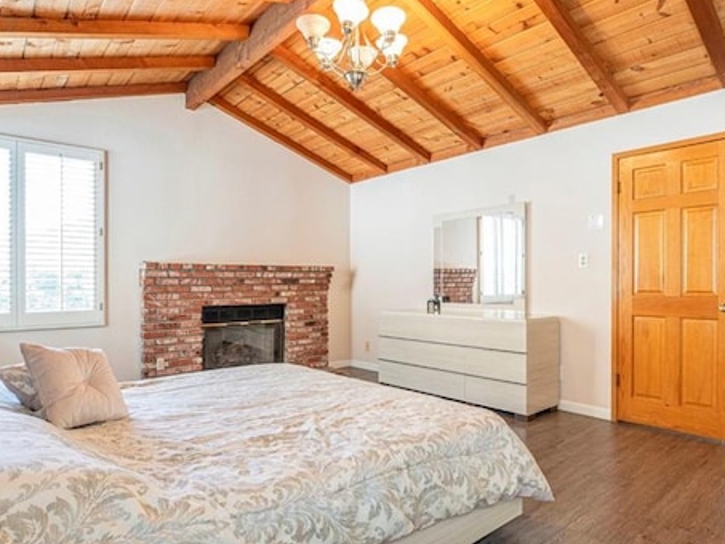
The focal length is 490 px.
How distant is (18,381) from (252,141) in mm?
4092

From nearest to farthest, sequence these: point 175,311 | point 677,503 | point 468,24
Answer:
point 677,503 < point 468,24 < point 175,311

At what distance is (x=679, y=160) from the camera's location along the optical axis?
3.53m

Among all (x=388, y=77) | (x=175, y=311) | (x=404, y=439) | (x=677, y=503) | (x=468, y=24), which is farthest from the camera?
(x=175, y=311)

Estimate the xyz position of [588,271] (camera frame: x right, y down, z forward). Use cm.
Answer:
(192, -1, 408)

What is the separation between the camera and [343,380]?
2785mm

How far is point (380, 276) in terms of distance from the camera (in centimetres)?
615

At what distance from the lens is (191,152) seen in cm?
527

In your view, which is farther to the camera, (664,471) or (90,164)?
(90,164)

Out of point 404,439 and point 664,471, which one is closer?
point 404,439

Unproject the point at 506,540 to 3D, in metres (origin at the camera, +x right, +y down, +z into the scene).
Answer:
(0.64, 1.18, 2.12)

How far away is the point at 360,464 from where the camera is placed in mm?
1625

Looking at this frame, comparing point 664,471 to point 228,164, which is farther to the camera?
point 228,164

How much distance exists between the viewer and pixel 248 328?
5.61 meters

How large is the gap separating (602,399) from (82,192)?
4905 millimetres

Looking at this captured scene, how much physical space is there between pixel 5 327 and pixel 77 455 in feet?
11.7

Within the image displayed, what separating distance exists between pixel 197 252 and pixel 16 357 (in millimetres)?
1795

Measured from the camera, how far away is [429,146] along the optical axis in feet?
17.3

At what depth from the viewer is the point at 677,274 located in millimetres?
3528

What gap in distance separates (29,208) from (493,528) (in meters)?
4.44

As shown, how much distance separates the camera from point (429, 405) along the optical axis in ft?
7.26

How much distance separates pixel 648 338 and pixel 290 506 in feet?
10.9

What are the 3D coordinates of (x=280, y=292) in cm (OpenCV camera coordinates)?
(-93, 23, 574)
